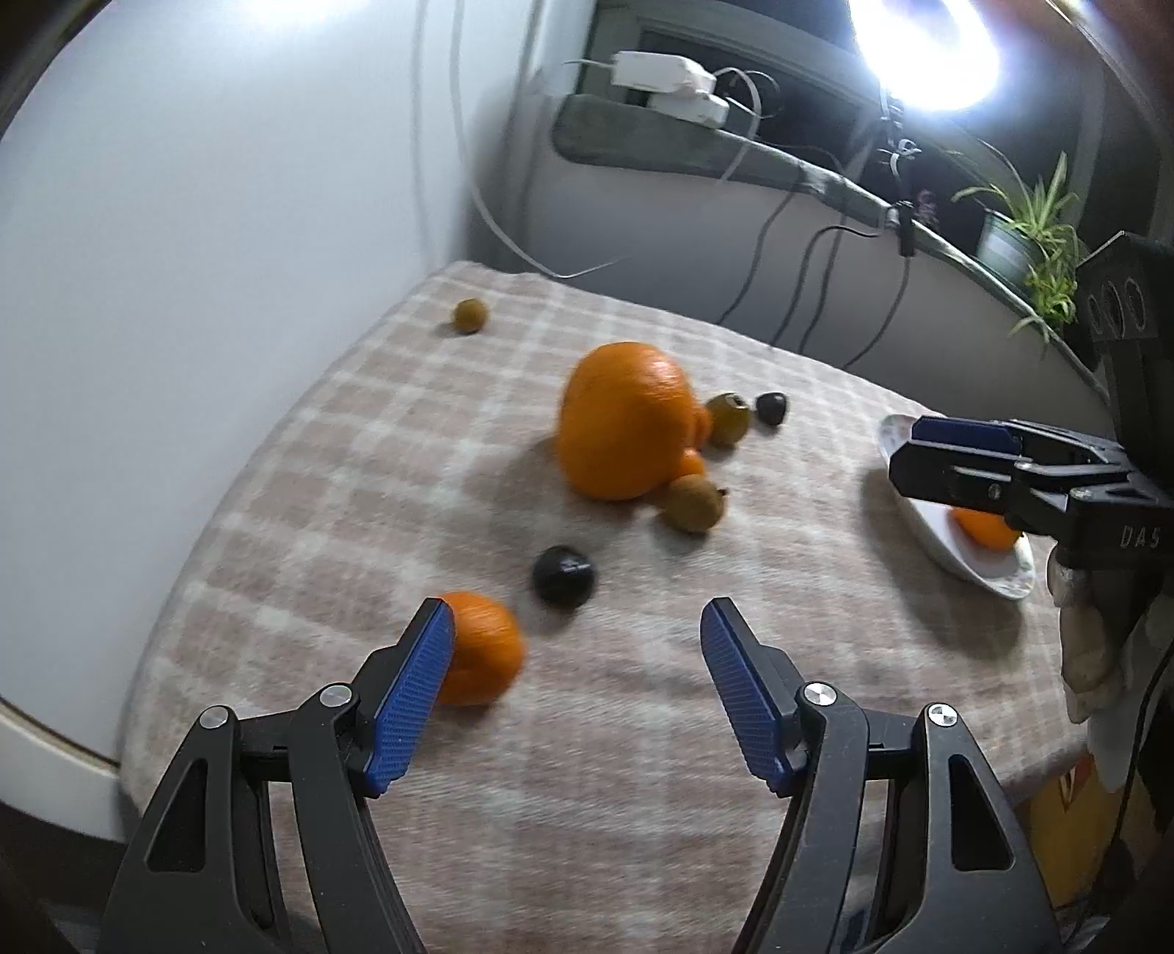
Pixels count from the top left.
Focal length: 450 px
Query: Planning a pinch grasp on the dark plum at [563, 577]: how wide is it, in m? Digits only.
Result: 0.025
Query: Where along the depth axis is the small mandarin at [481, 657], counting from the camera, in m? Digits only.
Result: 0.124
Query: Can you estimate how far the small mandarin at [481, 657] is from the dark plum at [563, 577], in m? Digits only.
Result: 0.048
